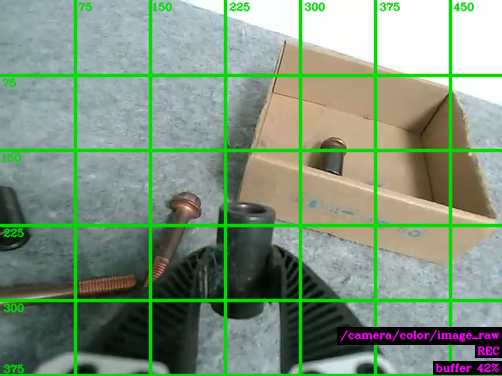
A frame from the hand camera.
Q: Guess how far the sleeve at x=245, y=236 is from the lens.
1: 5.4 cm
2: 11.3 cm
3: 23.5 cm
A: 2
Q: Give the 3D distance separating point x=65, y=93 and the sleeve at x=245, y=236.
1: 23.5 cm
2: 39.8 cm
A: 1
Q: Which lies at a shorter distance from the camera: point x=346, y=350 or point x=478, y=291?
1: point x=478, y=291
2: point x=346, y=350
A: 2
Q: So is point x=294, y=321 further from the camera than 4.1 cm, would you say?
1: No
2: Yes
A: 2
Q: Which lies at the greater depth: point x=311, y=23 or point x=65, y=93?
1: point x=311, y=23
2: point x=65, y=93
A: 1
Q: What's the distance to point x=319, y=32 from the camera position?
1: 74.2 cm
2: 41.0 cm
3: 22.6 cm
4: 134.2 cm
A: 2
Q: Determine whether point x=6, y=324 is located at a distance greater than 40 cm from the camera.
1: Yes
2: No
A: 2
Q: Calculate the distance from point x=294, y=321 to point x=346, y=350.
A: 1.5 cm
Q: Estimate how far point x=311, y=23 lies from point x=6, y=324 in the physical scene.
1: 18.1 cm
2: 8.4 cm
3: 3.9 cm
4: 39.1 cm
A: 4
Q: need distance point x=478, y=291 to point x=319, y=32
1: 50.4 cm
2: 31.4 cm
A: 2
